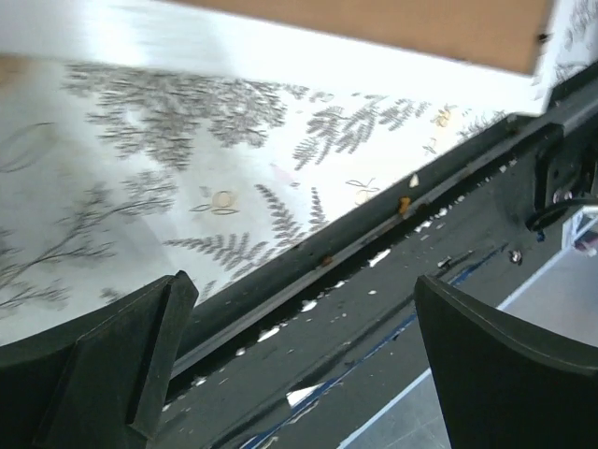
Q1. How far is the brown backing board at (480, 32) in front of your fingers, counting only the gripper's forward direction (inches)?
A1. 5.1 inches

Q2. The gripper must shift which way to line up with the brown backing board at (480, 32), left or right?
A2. Right

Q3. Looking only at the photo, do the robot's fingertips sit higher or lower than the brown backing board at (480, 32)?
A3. Lower

